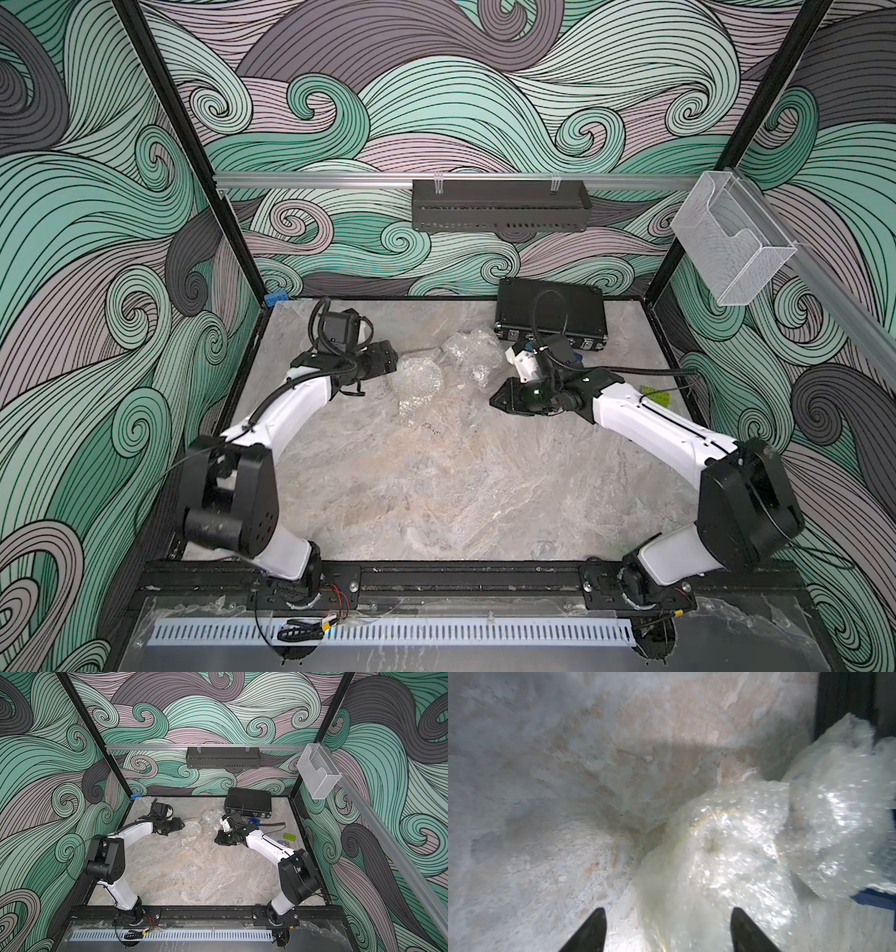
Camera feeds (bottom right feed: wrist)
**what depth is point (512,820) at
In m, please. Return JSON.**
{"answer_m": 0.131}

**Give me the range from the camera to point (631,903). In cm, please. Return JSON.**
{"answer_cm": 16.2}

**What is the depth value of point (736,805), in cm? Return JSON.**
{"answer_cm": 13.2}

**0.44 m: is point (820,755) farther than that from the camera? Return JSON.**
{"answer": false}

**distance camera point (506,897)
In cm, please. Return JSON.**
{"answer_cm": 12.8}

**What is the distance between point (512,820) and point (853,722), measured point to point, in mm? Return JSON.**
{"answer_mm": 380}

